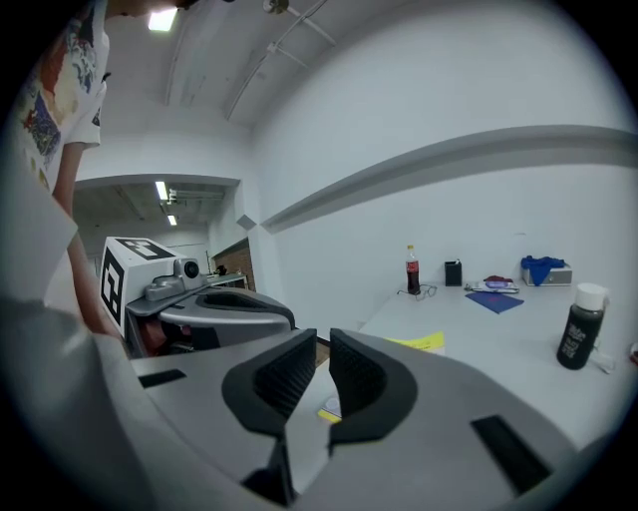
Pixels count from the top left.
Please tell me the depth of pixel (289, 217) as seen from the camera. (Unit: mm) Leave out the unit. 1694
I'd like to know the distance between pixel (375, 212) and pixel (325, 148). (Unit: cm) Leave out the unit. 63.6
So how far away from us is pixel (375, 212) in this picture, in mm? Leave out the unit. 993
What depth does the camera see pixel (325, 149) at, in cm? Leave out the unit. 103.2
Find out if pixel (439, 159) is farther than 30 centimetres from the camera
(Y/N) Y
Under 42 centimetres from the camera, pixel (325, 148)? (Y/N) N
